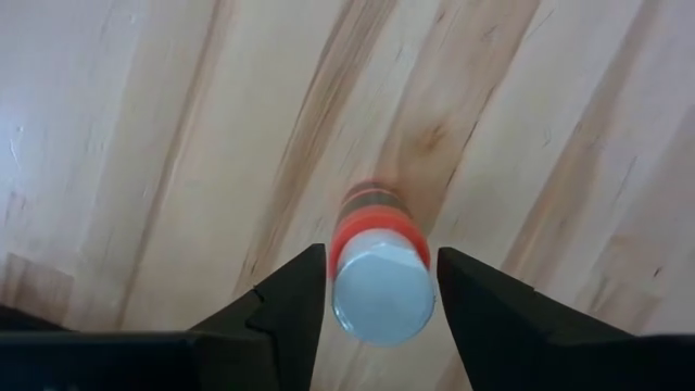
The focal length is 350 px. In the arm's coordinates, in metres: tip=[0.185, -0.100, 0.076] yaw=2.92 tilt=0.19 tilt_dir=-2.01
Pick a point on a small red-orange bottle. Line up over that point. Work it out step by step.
Small red-orange bottle: pixel (380, 285)
Going straight down, the gripper lands at: (383, 260)
Gap right in the picture ≈ -0.003 m
Gap up in the picture ≈ 0.000 m
Picture right, in the arm's axes = (cos(yaw), sin(yaw)) = (cos(2.92), sin(2.92)) = (-0.976, 0.220)
Picture up, in the arm's axes = (-sin(yaw), cos(yaw)) = (-0.220, -0.976)
Move = gap right * picture right + gap up * picture up = -0.003 * (-0.976, 0.220) + 0.000 * (-0.220, -0.976) = (0.003, -0.001) m
Target = tip + move = (0.185, -0.100) + (0.003, -0.001) = (0.188, -0.101) m
Length of the move = sqrt(0.003^2 + (-0.001)^2) = 0.003 m
Lined up already (within 0.02 m)? 0.003 < 0.02, so yes
